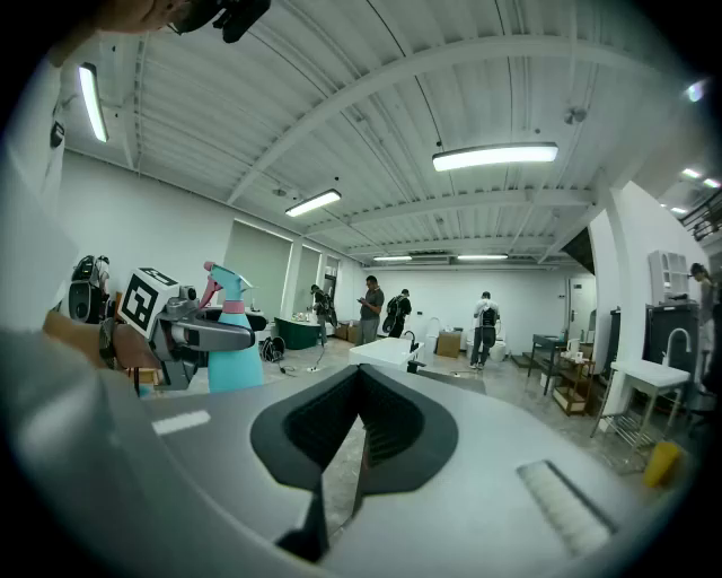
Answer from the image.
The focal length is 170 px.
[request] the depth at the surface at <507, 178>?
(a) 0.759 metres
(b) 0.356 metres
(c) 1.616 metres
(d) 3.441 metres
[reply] (c) 1.616 metres
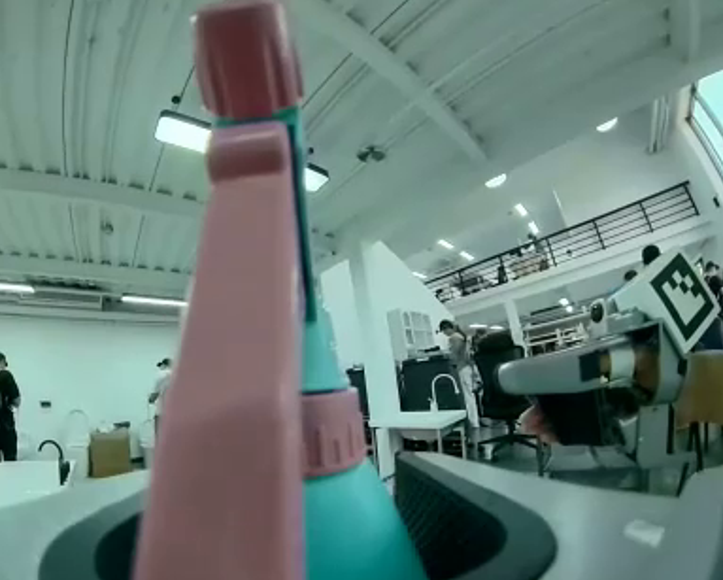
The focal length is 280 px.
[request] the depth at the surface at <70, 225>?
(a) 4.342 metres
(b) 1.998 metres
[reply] (b) 1.998 metres
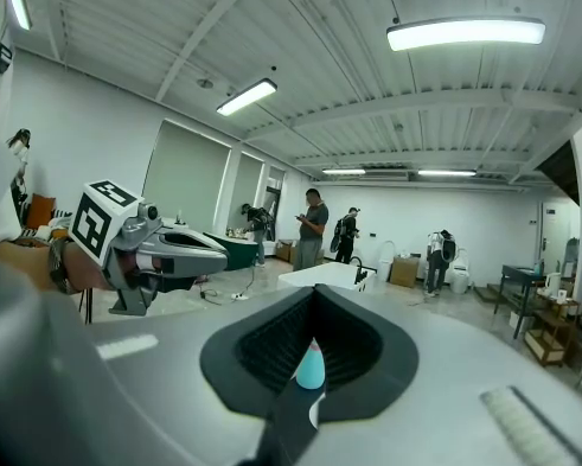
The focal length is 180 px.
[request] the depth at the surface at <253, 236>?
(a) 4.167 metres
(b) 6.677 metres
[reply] (a) 4.167 metres
